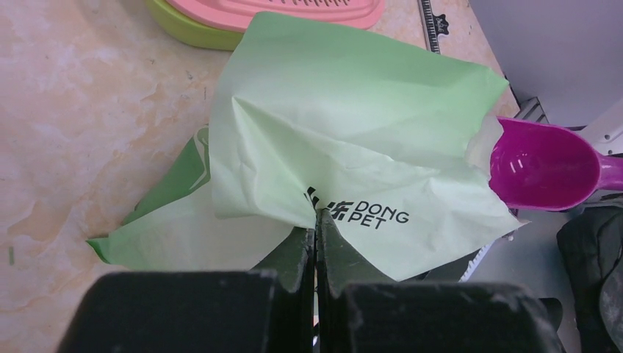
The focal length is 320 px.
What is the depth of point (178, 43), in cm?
33.8
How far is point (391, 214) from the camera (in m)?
0.159
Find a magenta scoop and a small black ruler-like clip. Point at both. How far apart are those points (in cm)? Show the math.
Magenta scoop: at (550, 169), depth ≈ 22.6 cm
Small black ruler-like clip: at (436, 23), depth ≈ 55.6 cm
Difference in the image plane ≈ 26.8 cm
Depth difference = 55.6 - 22.6 = 33.0 cm
Total distance = √(difference in the image plane² + depth difference²) = √(26.8² + 33.0²) = 42.5 cm
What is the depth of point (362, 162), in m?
0.123
